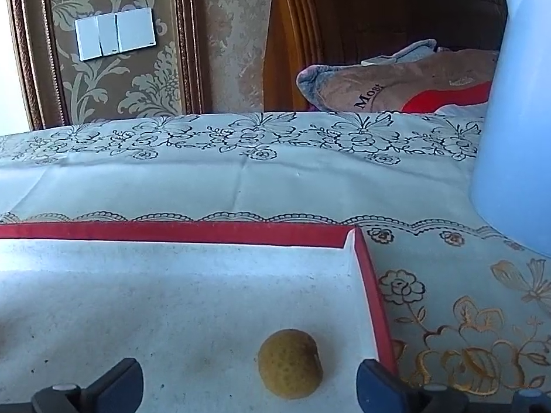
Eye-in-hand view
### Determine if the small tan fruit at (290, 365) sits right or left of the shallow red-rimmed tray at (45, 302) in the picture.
right

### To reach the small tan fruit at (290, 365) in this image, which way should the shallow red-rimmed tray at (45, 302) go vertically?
down

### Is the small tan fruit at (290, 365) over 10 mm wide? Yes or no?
yes

